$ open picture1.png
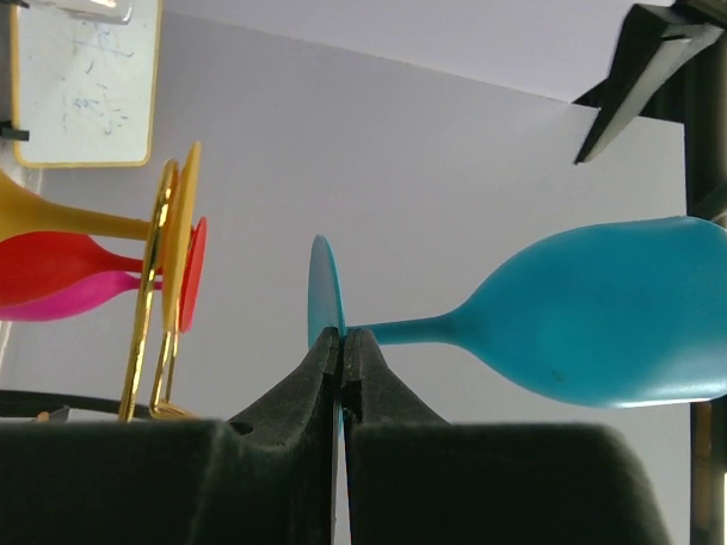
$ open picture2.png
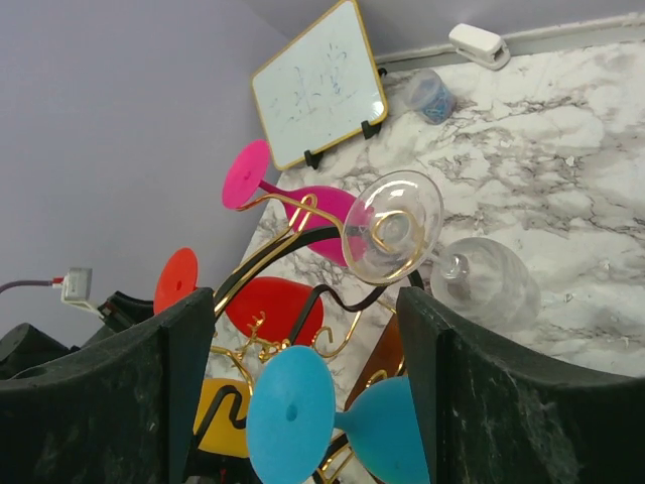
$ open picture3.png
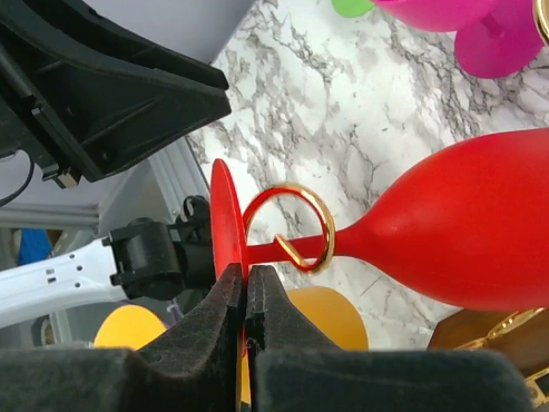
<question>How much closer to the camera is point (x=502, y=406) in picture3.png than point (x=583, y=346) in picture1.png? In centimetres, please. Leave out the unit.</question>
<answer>13.6</answer>
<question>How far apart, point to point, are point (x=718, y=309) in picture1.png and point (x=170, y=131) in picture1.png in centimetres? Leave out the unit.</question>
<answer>79.0</answer>
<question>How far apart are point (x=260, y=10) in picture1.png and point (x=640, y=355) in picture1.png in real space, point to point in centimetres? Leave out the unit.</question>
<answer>79.9</answer>
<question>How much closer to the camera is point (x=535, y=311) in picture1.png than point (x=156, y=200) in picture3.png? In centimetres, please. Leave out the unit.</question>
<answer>54.1</answer>
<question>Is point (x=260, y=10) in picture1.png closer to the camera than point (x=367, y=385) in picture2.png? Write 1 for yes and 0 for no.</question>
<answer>0</answer>
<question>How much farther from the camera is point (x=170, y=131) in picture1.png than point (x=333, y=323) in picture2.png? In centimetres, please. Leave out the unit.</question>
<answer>16.1</answer>
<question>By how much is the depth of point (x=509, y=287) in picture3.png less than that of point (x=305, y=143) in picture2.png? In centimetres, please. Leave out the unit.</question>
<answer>61.4</answer>
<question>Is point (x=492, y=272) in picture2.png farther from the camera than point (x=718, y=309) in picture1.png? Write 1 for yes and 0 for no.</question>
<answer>1</answer>
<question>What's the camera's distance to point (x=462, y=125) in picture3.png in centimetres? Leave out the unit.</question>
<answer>38.8</answer>
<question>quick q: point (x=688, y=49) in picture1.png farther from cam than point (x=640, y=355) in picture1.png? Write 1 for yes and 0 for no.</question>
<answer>1</answer>
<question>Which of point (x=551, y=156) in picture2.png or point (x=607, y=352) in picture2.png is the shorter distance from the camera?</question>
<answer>point (x=607, y=352) in picture2.png</answer>
